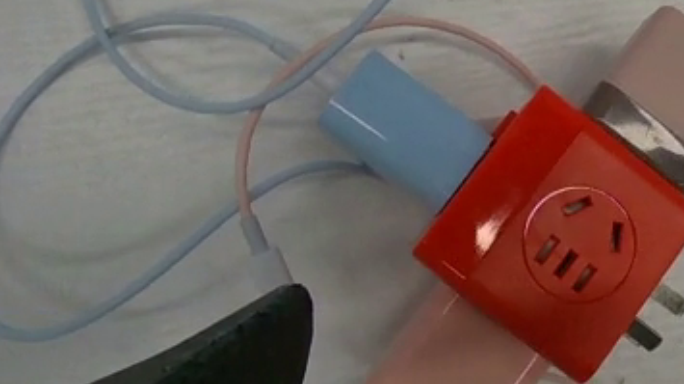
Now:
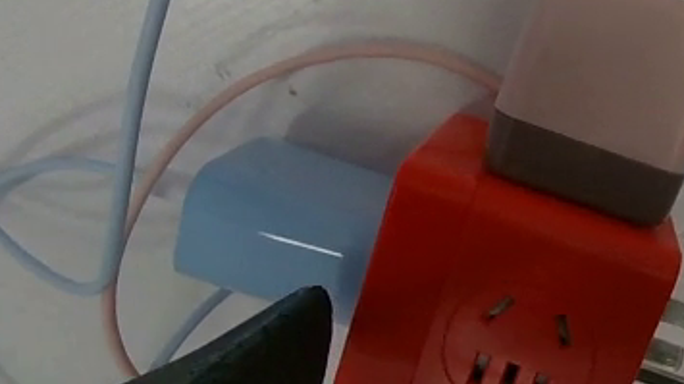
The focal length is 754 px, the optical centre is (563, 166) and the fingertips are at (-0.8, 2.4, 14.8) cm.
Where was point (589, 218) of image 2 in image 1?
[647, 171]
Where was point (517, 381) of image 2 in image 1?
[572, 266]
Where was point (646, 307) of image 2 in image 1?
[675, 239]
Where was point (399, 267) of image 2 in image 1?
[517, 156]
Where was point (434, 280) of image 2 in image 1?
[539, 172]
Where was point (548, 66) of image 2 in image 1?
[647, 65]
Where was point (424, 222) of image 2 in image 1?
[545, 130]
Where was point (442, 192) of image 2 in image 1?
[563, 114]
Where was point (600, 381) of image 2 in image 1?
[629, 285]
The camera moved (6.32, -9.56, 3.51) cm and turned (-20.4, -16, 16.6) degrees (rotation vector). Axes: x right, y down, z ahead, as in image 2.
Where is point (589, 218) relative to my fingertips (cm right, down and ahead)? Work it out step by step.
Same point in image 1: (647, 171)
Lens distortion: small
With the camera's turn undone = (647, 171) rotated by (20.4, 16, -16.6) degrees = (842, -180)
Shift in y = -180 - 218 = -398 px
Pixels from centre = -180 - 166 = -346 px
Depth = (focal length * move down - pixels from centre * move ahead) / shift = (754 * (-9.56) - (-346) * 3.51) / (-398) = (-7208.24 - (-1214.46)) / (-398) = -5993.78 / (-398) = 15.1 cm
Right of the camera = (x - centre x) * depth / focal length = (589 - 563) * 15.1 / 754 = 0.5 cm
Down from the camera = (y - centre y) * depth / focal length = (218 - 166) * 15.1 / 754 = 1.0 cm
Offset = (right, down, depth) - fingertips = (0.5, 1.0, 15.1) - (-0.8, 2.4, 14.8) = (1.3, -1.4, 0.3) cm
Between the fingers? maybe
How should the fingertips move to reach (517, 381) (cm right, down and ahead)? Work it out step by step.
Same point in image 1: (572, 266)
Lens distortion: small
With the camera's turn undone = (572, 266) rotated by (20.4, 16, -16.6) degrees = (780, -45)
Shift in y = -45 - 381 = -426 px
Pixels from centre = -45 - 166 = -211 px
Depth = (focal length * move down - pixels from centre * move ahead) / shift = (754 * (-9.56) - (-211) * 3.51) / (-426) = (-7208.24 - (-740.61)) / (-426) = -6467.63 / (-426) = 15.2 cm
Right of the camera = (x - centre x) * depth / focal length = (517 - 563) * 15.2 / 754 = -0.9 cm
Down from the camera = (y - centre y) * depth / focal length = (381 - 166) * 15.2 / 754 = 4.3 cm
Offset = (right, down, depth) - fingertips = (-0.9, 4.3, 15.2) - (-0.8, 2.4, 14.8) = (-0.1, 1.9, 0.4) cm
Between the fingers? maybe
